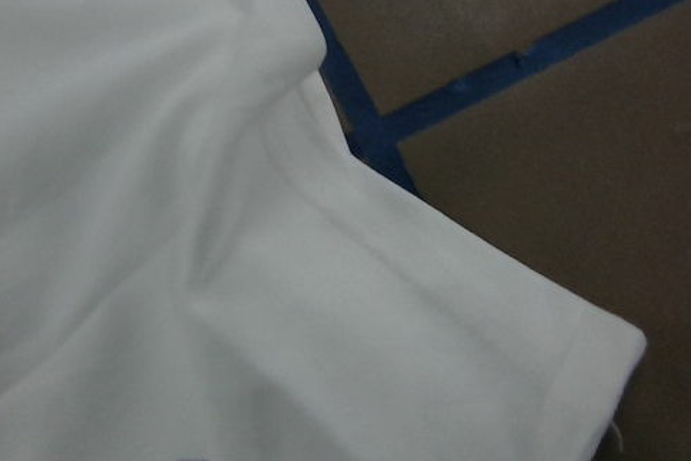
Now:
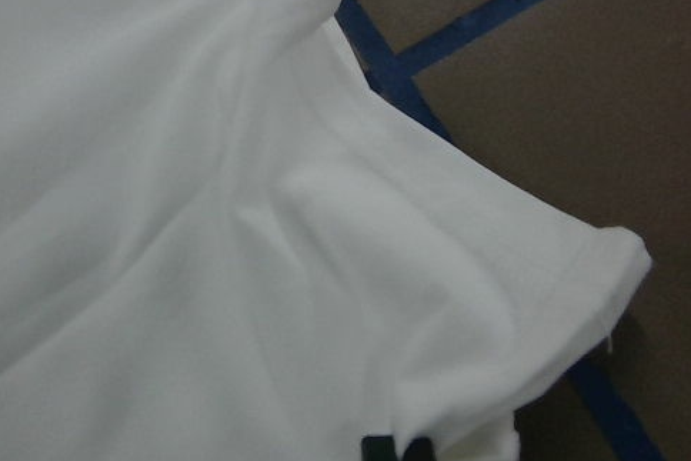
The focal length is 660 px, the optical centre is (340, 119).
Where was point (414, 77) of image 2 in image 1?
[400, 144]
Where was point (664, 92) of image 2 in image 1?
[669, 189]
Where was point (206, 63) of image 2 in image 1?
[174, 108]
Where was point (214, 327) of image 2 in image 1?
[163, 411]
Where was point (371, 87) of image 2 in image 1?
[352, 152]
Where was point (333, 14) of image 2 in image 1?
[315, 69]
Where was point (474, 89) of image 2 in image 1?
[464, 164]
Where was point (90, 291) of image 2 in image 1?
[33, 356]
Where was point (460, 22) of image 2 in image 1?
[454, 85]
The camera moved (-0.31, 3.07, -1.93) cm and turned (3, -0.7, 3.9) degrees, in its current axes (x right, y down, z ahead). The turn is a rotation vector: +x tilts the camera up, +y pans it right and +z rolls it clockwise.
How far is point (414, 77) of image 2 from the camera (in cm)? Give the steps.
Match in image 1: (400, 144)
Lens distortion: small
With the camera's turn undone = (400, 144) rotated by (-3, 0.7, -3.9) degrees = (411, 174)
Parallax in y = 174 − 77 = 97 px
Pixels from centre = 174 − 119 = 55 px
Depth = (focal length × move down − pixels from centre × move ahead) ÷ parallax = (660 × 3.07 − 55 × (-1.93)) ÷ 97 = (2026.2 − (-106.15)) ÷ 97 = 2132.35 ÷ 97 = 22.0 cm
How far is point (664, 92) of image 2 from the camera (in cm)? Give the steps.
Match in image 1: (669, 189)
Lens distortion: small
With the camera's turn undone = (669, 189) rotated by (-3, 0.7, -3.9) degrees = (686, 202)
Parallax in y = 202 − 92 = 110 px
Pixels from centre = 202 − 119 = 83 px
Depth = (focal length × move down − pixels from centre × move ahead) ÷ parallax = (660 × 3.07 − 83 × (-1.93)) ÷ 110 = (2026.2 − (-160.19)) ÷ 110 = 2186.39 ÷ 110 = 19.9 cm
